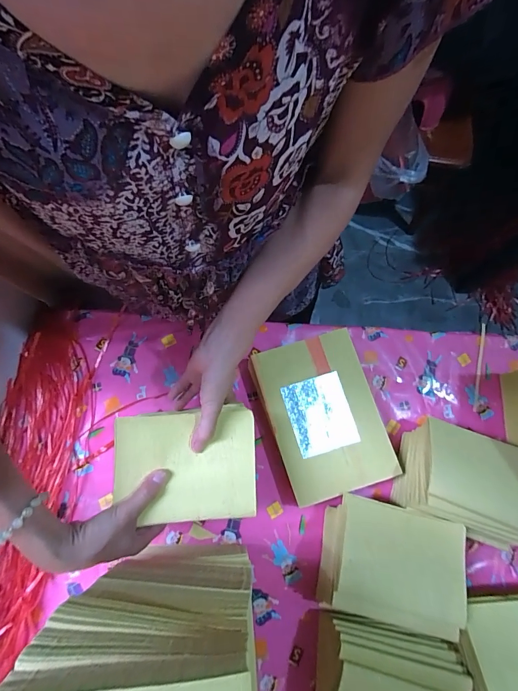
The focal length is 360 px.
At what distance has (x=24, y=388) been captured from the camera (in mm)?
537

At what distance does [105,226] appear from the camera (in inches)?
10.19

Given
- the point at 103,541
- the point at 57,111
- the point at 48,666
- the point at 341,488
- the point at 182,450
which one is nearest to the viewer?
the point at 57,111

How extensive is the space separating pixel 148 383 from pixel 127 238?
335mm

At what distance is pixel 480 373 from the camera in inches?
23.42

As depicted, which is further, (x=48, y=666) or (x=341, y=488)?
(x=341, y=488)

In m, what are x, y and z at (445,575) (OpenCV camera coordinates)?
(0.236, 0.290, 0.449)

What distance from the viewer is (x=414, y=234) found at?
1.49 m

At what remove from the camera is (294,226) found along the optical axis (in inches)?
14.38

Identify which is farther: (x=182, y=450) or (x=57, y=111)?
(x=182, y=450)

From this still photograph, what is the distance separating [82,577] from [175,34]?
62.5cm

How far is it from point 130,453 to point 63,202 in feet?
0.92

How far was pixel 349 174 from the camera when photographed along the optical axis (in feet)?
1.06

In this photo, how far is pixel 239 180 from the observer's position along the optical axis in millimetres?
233

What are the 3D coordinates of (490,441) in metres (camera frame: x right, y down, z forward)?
(0.340, 0.141, 0.522)

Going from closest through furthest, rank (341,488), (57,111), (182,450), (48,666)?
(57,111)
(48,666)
(182,450)
(341,488)

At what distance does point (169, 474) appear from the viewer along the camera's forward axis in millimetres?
417

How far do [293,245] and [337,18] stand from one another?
206 mm

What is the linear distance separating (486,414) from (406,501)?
0.21m

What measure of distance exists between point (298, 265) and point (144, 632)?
350mm

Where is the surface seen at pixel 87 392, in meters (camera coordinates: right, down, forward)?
(-0.271, 0.075, 0.561)

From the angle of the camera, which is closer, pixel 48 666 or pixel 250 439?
pixel 48 666

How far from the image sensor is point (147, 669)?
0.792 feet
